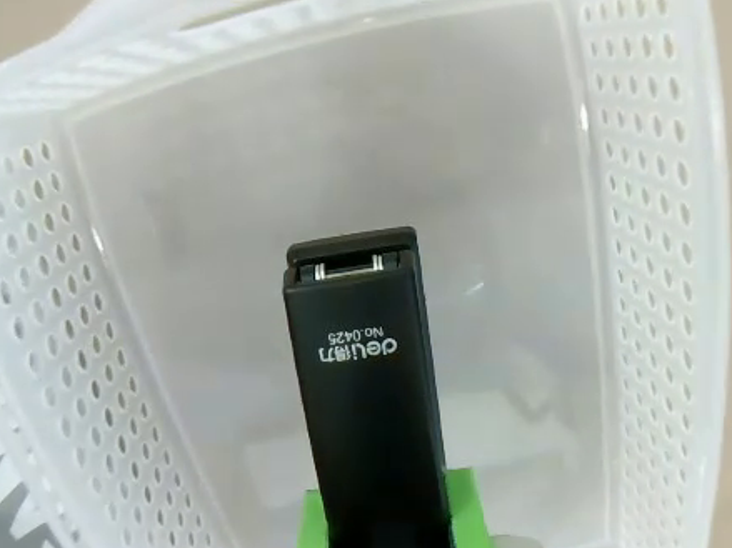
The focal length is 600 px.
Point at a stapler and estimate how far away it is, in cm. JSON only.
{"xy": [364, 437], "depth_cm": 13.4}
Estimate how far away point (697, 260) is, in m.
0.16
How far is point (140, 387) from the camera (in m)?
0.23
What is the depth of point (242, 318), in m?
0.23
